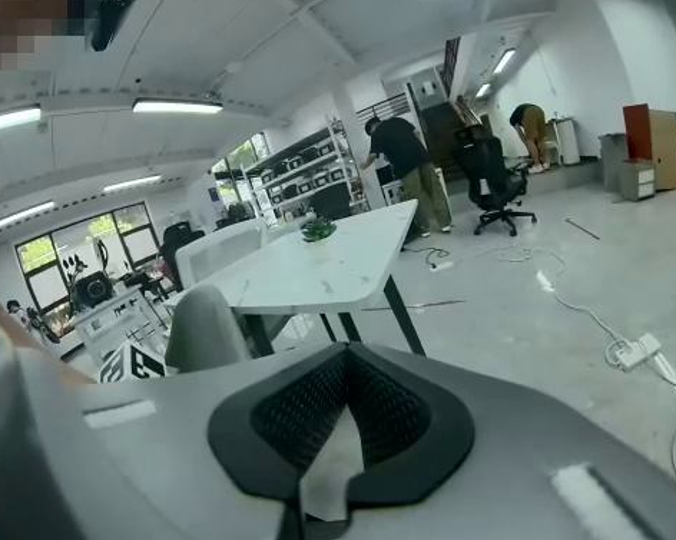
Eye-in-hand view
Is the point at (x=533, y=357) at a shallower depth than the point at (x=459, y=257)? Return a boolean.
True
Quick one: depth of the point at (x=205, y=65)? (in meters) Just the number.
1.65
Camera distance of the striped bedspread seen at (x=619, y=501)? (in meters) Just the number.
Striped bedspread not found
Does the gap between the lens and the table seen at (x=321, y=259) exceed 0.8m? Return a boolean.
False
